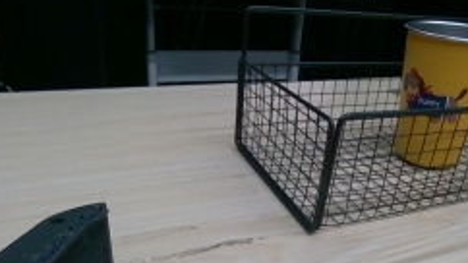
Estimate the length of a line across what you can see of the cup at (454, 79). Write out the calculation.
Actual span ≈ 13.0 cm
Opposite edges: (447, 167), (460, 22)
Span in the image = √((460 - 447)² + (167 - 22)²) = 146 px
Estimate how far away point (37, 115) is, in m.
0.420
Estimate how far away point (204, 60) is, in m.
1.929
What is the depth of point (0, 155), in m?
0.334
